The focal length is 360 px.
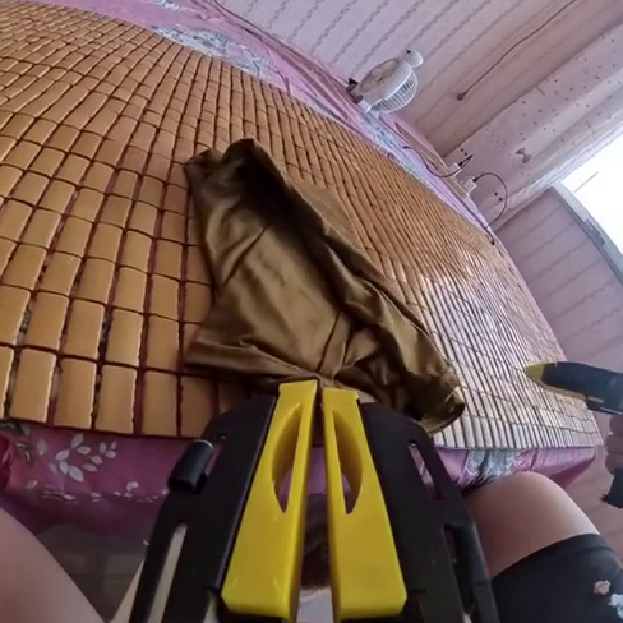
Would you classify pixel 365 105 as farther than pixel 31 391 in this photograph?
Yes

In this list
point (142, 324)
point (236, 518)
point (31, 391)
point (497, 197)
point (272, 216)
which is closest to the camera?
point (236, 518)

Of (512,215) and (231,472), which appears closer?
(231,472)

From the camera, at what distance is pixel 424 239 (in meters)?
0.711

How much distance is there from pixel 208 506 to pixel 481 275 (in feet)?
2.959

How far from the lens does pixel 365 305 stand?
1.088ft

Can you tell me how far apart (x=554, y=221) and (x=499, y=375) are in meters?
1.633

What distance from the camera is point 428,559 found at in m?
0.058

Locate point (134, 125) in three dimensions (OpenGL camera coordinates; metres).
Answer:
(-0.194, 0.214, -0.356)

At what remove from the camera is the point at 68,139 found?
0.915ft

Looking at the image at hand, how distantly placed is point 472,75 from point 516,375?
198.6 cm

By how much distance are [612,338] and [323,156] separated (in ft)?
5.052

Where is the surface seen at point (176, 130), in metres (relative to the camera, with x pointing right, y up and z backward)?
(-0.162, 0.225, -0.402)

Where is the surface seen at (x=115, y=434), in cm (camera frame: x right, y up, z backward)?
(-11.0, -6.4, -17.5)

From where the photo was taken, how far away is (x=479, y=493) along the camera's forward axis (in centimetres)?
41.1

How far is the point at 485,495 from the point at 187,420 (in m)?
0.406

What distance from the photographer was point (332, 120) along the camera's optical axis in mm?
879

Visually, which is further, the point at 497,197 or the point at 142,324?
the point at 497,197

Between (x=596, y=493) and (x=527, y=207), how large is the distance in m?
1.538

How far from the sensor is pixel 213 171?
0.343m

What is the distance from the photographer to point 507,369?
584mm

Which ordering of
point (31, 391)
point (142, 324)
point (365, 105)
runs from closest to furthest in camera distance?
point (31, 391)
point (142, 324)
point (365, 105)

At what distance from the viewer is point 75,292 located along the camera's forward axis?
0.205 metres
